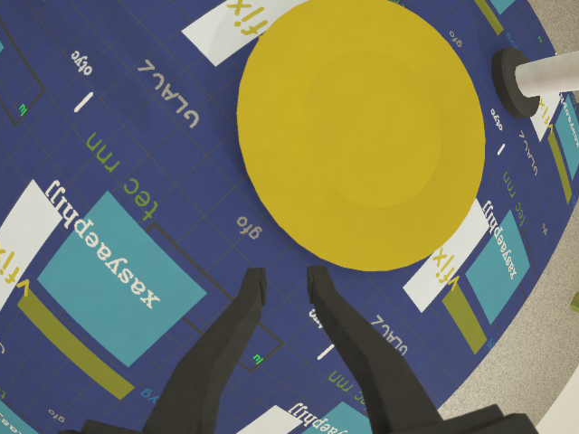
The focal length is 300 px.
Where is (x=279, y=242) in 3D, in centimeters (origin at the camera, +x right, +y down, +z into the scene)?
(-0.8, 2.0, 22.7)

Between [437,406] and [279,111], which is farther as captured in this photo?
[437,406]

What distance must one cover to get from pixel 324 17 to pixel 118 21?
0.165 metres

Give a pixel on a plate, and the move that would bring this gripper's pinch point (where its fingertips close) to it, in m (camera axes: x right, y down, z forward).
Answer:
[361,132], offset (0.059, -0.103, 0.060)

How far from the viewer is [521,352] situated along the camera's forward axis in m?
1.662

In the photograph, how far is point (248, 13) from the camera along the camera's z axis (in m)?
0.198

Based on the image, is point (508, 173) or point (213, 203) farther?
point (508, 173)

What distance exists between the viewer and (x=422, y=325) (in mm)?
274

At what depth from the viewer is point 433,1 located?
0.776 feet

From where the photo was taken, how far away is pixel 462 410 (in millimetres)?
1561

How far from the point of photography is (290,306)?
236 millimetres

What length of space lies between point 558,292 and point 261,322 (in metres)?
2.769

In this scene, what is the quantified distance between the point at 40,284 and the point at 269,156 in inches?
8.52

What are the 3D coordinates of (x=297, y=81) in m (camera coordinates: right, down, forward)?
(0.006, -0.101, 0.207)

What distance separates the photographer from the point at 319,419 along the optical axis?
0.855 feet

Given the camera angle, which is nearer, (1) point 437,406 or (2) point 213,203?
(2) point 213,203

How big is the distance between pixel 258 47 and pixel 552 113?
434 millimetres

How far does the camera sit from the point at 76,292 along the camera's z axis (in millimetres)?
191
